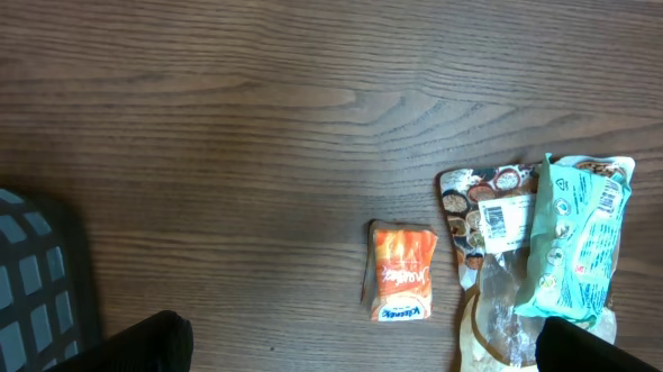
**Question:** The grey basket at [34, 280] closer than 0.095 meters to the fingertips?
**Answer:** Nope.

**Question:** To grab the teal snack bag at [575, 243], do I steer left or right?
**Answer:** Right.

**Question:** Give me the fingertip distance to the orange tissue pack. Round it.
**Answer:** Approximately 0.18 meters.

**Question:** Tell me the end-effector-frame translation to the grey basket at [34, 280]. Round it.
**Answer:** Left: 0.19 meters, then down: 0.06 meters, then forward: 0.10 meters.

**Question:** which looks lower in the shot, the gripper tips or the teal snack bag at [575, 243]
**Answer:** The gripper tips.

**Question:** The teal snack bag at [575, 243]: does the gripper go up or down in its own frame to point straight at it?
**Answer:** Down.

